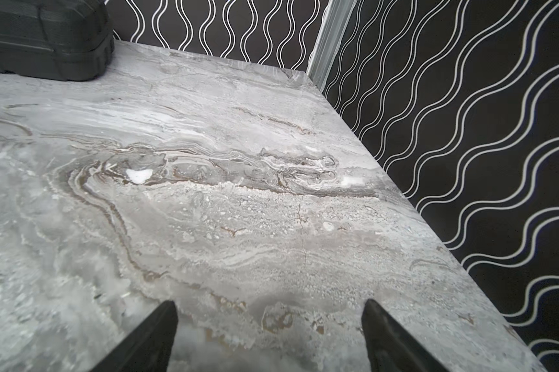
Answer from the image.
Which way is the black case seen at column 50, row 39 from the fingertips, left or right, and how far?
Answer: Left by 22.6 cm
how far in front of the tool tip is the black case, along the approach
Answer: 19.6 cm
